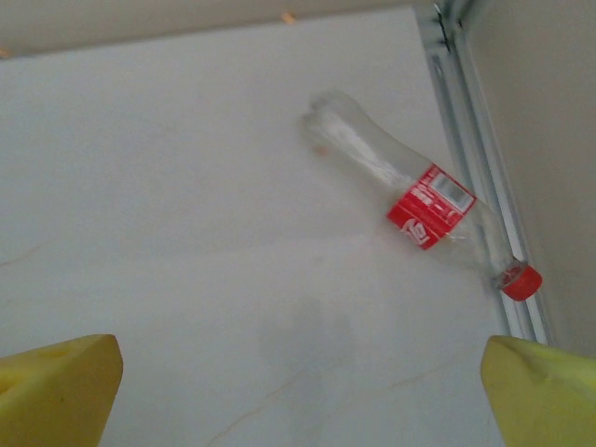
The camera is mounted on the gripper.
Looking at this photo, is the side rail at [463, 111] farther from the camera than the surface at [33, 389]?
Yes
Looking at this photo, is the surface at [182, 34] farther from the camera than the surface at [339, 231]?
Yes
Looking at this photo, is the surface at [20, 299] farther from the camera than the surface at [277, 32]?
No
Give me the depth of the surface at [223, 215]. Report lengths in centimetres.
Approximately 34.9 cm.
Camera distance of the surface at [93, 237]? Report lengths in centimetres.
Somewhere near 34.8 cm.
